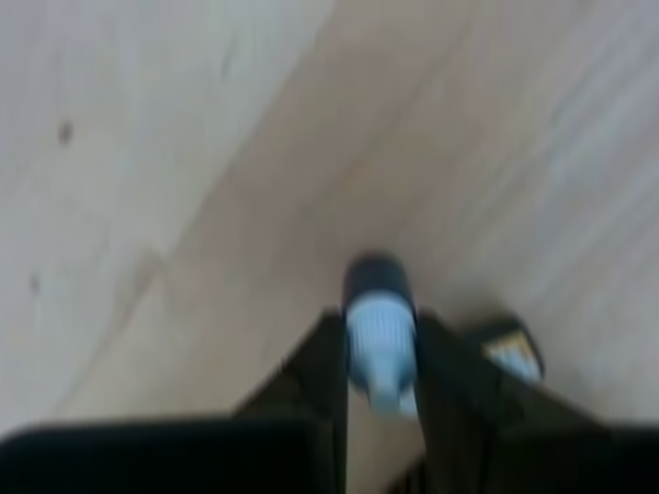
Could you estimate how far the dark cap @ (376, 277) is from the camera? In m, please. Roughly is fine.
~0.11 m
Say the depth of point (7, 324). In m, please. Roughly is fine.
~0.13 m
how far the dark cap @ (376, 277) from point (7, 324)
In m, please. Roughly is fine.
~0.11 m
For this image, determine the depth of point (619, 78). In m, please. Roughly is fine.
~0.10 m
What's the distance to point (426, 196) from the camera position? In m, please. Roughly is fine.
~0.11 m
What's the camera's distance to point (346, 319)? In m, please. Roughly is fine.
~0.10 m
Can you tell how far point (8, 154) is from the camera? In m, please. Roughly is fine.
~0.11 m
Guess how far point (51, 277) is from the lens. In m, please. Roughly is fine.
~0.12 m
